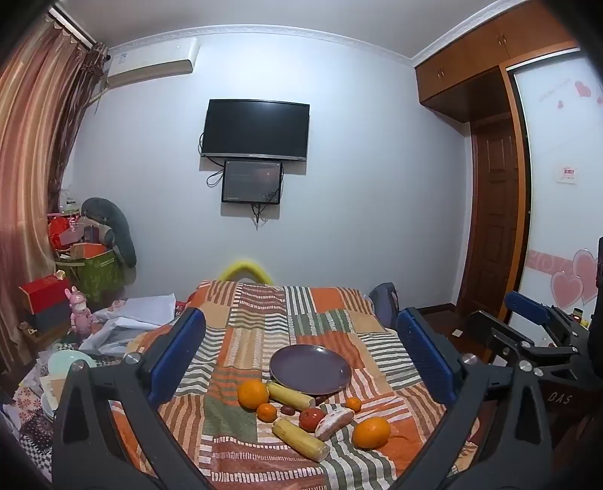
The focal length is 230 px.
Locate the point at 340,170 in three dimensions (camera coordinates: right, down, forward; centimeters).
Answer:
(28.2, -53.8, 165.9)

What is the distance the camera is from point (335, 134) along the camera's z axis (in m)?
1.61

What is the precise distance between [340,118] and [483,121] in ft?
5.07

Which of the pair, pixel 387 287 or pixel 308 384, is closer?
pixel 308 384

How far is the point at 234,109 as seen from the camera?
137.3cm

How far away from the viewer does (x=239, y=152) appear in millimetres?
1433

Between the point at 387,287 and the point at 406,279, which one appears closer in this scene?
the point at 387,287

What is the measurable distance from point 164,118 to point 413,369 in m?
2.03

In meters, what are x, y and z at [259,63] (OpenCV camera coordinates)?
(-0.345, -1.417, 1.403)

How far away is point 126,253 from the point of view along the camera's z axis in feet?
4.35

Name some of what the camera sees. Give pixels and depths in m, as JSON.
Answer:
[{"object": "small orange", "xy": [267, 412], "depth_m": 0.333}, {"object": "purple plate", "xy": [310, 369], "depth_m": 0.501}, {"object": "large orange", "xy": [253, 394], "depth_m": 0.361}, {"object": "striped patchwork blanket", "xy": [264, 313], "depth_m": 0.770}, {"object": "red tomato", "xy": [311, 419], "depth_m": 0.315}]

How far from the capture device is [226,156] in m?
1.43

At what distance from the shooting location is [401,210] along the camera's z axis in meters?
1.81

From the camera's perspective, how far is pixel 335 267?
5.796ft

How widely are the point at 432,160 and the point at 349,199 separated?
953 mm

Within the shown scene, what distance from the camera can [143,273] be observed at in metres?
1.48

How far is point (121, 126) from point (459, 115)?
121.60 inches

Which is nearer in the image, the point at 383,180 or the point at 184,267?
the point at 184,267
